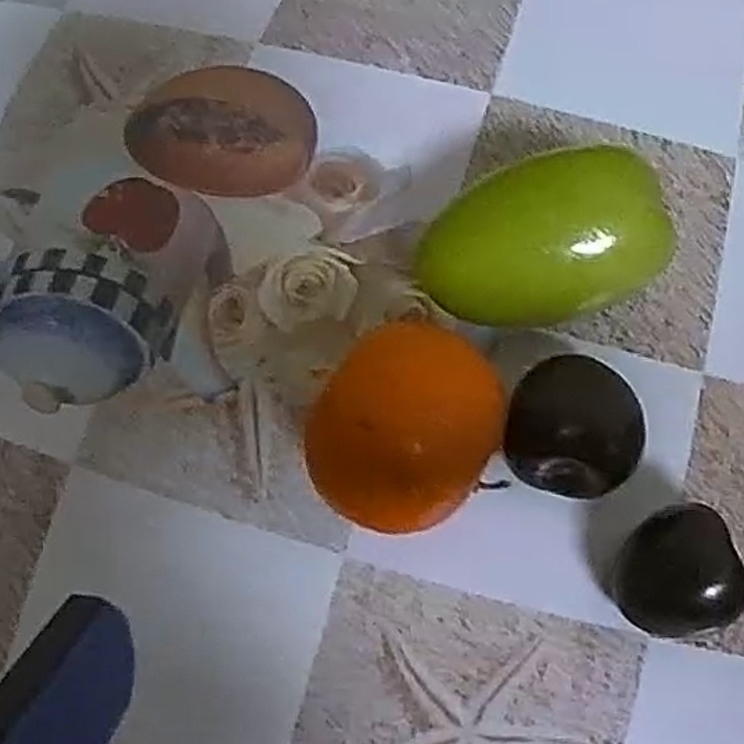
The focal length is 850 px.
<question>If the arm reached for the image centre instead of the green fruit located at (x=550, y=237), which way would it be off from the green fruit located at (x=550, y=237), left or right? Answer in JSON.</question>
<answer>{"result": "left"}</answer>
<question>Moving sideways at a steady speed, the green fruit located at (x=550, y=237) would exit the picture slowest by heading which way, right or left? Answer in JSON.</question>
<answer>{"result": "left"}</answer>
